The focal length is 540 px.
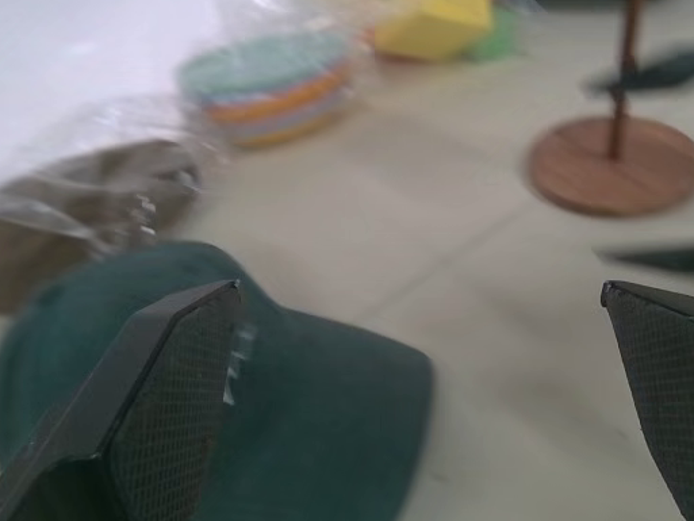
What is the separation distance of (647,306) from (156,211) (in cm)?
44.7

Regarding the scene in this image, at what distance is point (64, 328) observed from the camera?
0.898 ft

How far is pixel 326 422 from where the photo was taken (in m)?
0.29

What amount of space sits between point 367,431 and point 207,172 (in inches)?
14.06

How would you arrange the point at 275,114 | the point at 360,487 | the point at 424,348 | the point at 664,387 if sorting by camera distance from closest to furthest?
the point at 664,387 < the point at 360,487 < the point at 424,348 < the point at 275,114

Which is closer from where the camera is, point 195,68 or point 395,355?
point 395,355

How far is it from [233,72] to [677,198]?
16.68 inches

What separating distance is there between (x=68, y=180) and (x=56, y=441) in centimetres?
47.0

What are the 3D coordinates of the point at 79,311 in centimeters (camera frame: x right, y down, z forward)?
(-13.5, 2.6, 27.6)

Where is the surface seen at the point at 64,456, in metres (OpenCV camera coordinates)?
(-0.030, 0.021, 0.058)

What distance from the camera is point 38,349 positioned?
0.27 metres

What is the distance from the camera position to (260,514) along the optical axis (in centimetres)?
26.8

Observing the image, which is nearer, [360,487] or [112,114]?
[360,487]

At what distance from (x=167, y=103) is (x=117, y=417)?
1.806 feet

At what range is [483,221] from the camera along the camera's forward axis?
0.42m

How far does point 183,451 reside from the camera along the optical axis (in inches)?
3.00

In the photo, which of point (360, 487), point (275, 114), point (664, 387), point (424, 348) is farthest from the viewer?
point (275, 114)

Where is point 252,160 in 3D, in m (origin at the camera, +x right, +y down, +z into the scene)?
(-0.099, -0.106, 0.568)

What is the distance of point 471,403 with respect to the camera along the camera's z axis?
31.0 cm

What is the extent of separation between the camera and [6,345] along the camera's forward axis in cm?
29.0

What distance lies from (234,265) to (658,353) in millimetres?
269

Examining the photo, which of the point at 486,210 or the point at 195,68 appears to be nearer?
the point at 486,210

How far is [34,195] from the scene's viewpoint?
18.22 inches
